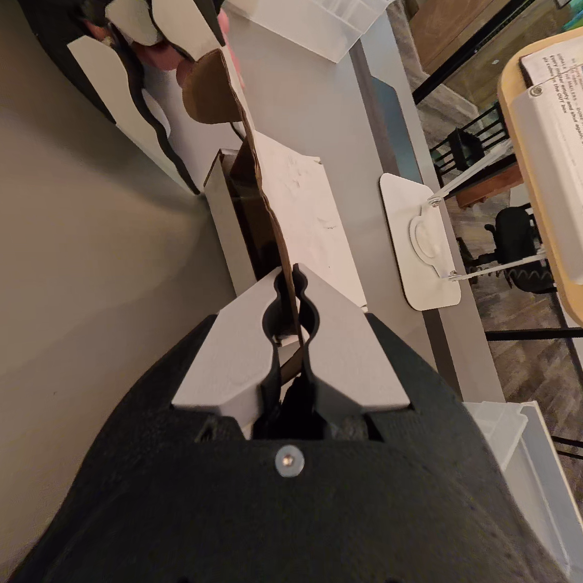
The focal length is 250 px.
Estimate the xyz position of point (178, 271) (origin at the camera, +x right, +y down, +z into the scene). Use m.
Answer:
(-0.095, -0.016, 0.207)

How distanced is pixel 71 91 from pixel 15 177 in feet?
0.280

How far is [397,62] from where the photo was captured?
1.701ft

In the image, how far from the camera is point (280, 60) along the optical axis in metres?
0.329

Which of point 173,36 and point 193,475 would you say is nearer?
point 193,475

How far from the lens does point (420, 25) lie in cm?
251.1

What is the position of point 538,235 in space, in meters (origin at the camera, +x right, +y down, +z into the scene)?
(1.637, -0.371, 1.636)

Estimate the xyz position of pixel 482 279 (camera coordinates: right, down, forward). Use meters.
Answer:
(1.786, -0.107, 2.313)

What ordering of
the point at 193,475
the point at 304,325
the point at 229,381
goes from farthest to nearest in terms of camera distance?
the point at 304,325 → the point at 229,381 → the point at 193,475

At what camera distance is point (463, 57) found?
131.8 centimetres

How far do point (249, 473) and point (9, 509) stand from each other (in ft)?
0.621

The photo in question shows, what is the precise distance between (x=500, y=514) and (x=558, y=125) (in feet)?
1.261

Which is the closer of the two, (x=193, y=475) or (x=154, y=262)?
(x=193, y=475)

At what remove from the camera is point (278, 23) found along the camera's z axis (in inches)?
12.79

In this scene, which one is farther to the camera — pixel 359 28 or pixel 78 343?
pixel 359 28

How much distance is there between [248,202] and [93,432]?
0.188m

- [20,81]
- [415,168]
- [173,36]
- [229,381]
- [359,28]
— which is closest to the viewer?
[229,381]

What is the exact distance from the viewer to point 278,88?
1.038ft

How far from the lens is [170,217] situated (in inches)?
8.37

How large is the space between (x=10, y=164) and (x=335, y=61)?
44.5 centimetres

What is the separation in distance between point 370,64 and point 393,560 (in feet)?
2.088

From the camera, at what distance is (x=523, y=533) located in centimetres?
4.4

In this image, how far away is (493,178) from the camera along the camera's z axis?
210.6cm
